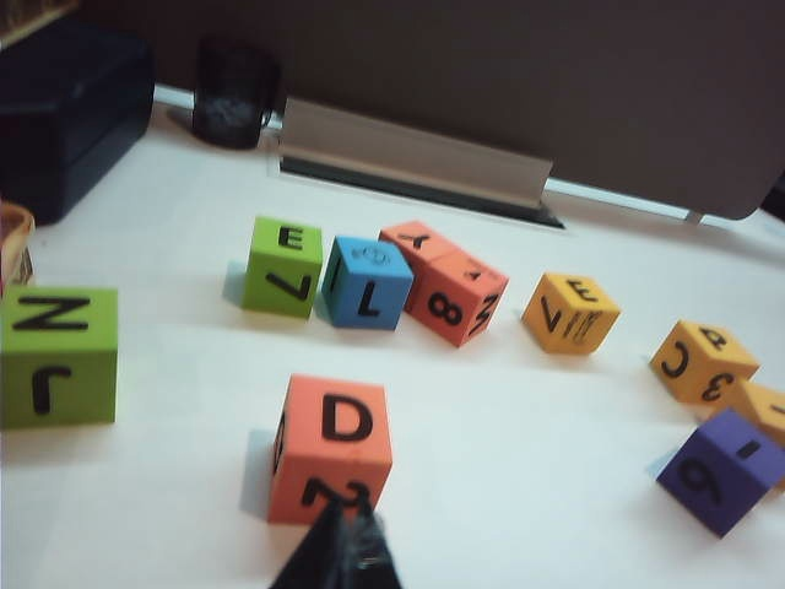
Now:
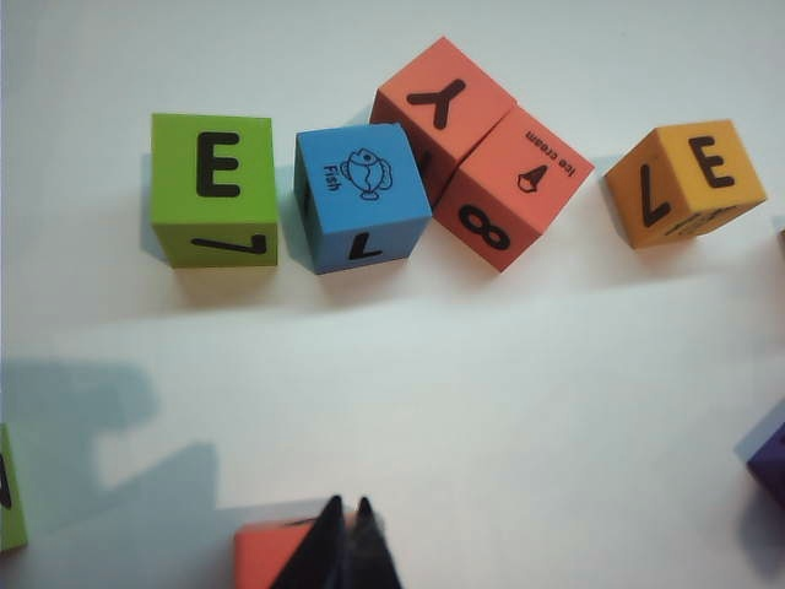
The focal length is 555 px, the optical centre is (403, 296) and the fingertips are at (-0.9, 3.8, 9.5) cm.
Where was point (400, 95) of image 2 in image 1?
[393, 233]
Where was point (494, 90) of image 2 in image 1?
[447, 242]
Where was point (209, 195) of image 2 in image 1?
[285, 246]
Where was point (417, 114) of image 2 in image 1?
[403, 242]
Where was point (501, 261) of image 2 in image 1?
[456, 337]
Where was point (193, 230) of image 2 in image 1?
[272, 262]
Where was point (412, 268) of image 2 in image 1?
[397, 337]
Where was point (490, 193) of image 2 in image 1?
[448, 277]
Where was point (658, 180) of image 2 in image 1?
[551, 300]
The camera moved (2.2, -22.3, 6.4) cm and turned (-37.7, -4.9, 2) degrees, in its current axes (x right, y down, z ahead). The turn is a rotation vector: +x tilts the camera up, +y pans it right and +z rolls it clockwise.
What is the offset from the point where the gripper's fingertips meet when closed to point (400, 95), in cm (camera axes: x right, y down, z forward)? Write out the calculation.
Same point in image 1: (393, 233)
Lens distortion: small
Corrected for the turn = (393, 233) rotated by (37.7, 4.9, -2) degrees = (437, -245)
Parallax in y = -245 - 95 = -340 px
Pixels from centre = -245 - 296 = -541 px
Depth = (focal length * move down - pixels from centre * move ahead) / parallax = (555 * (-22.3) - (-541) * 6.4) / (-340) = (-12376.5 - (-3462.4)) / (-340) = -8914.1 / (-340) = 26.2 cm
Right of the camera = (x - centre x) * depth / focal length = (400 - 403) * 26.2 / 555 = -0.1 cm
Down from the camera = (y - centre y) * depth / focal length = (95 - 296) * 26.2 / 555 = -9.5 cm
Offset = (right, down, depth) - fingertips = (-0.1, -9.5, 26.2) - (-0.9, 3.8, 9.5) = (0.8, -13.3, 16.7) cm
Between the fingers? no
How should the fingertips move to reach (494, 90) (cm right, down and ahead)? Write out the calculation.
Same point in image 1: (447, 242)
Lens distortion: small
Corrected for the turn = (447, 242) rotated by (37.7, 4.9, -2) degrees = (512, -234)
Parallax in y = -234 - 90 = -324 px
Pixels from centre = -234 - 296 = -530 px
Depth = (focal length * move down - pixels from centre * move ahead) / parallax = (555 * (-22.3) - (-530) * 6.4) / (-324) = (-12376.5 - (-3392)) / (-324) = -8984.5 / (-324) = 27.7 cm
Right of the camera = (x - centre x) * depth / focal length = (494 - 403) * 27.7 / 555 = 4.5 cm
Down from the camera = (y - centre y) * depth / focal length = (90 - 296) * 27.7 / 555 = -10.3 cm
Offset = (right, down, depth) - fingertips = (4.5, -10.3, 27.7) - (-0.9, 3.8, 9.5) = (5.4, -14.1, 18.2) cm
Between the fingers? no
